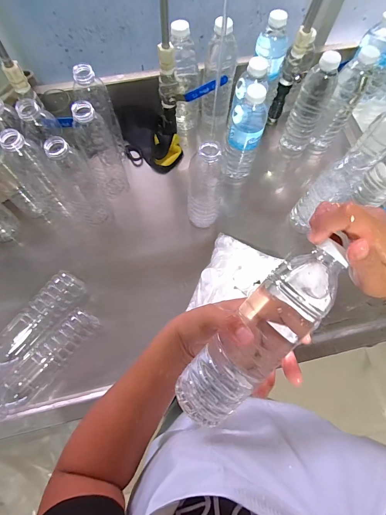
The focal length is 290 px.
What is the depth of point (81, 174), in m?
0.473
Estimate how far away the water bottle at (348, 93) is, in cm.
58.0
